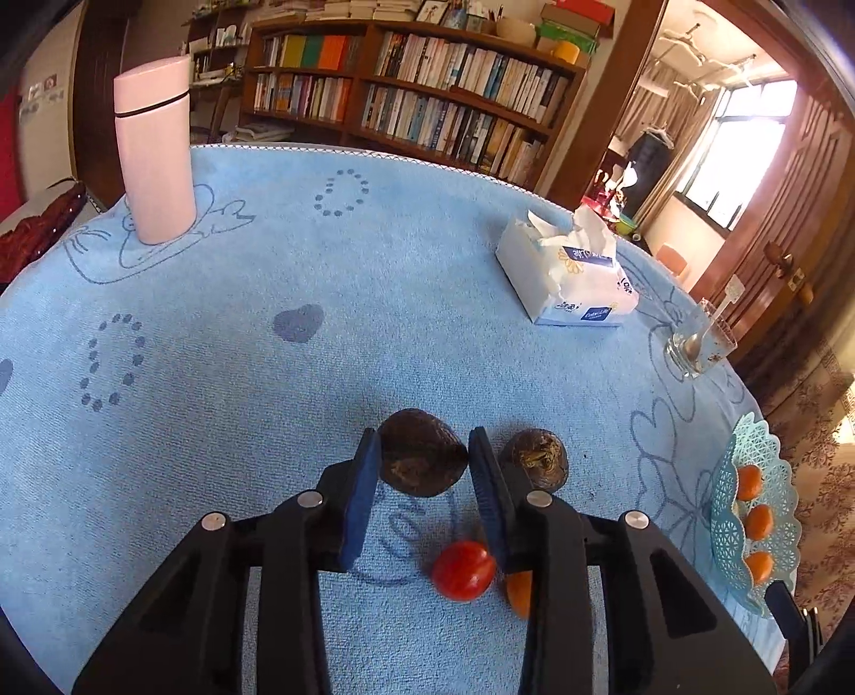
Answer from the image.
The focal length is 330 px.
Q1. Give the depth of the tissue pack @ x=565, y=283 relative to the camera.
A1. 23.7 cm.

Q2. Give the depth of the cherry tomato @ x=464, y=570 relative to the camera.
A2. 11.5 cm.

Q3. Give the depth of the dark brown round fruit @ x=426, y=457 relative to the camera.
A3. 11.8 cm.

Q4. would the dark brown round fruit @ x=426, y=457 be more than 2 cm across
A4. Yes.

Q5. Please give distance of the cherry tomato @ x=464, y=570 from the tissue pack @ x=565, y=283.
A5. 21.1 cm.

